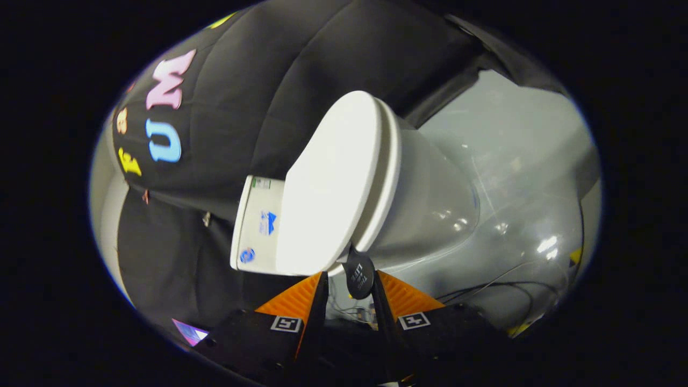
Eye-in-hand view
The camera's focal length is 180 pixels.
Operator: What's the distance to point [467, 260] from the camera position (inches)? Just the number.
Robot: 13.9
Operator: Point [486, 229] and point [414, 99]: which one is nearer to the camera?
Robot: point [486, 229]
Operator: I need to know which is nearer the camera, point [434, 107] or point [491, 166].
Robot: point [491, 166]
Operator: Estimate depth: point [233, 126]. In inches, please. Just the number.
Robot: 22.1
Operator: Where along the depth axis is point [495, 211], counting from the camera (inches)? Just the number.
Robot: 11.9
